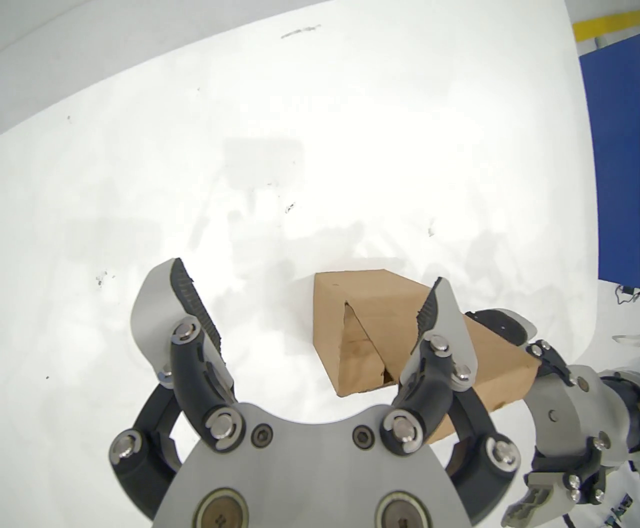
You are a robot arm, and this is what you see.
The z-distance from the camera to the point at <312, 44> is 199 millimeters.
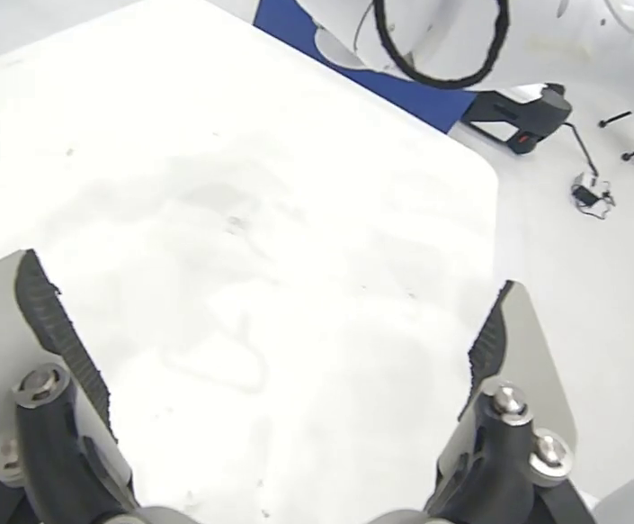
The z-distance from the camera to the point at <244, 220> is 420 millimeters.
